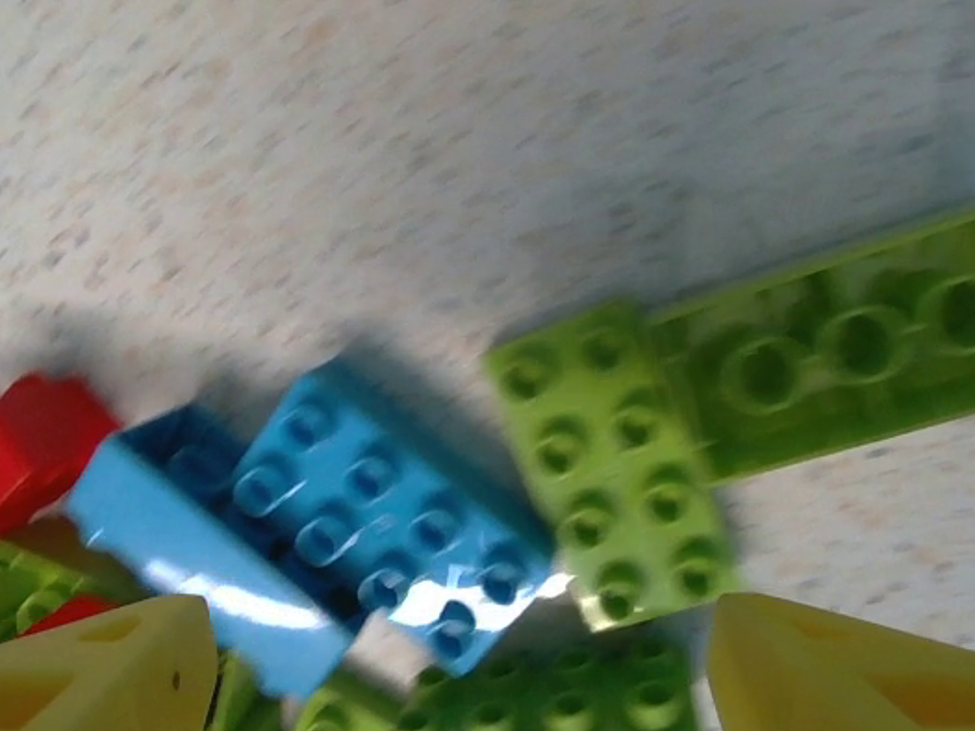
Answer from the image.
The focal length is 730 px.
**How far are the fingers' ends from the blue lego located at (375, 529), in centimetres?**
5.5 centimetres.

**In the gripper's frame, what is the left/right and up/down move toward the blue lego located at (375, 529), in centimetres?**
1.6 centimetres left, 2.3 centimetres down.

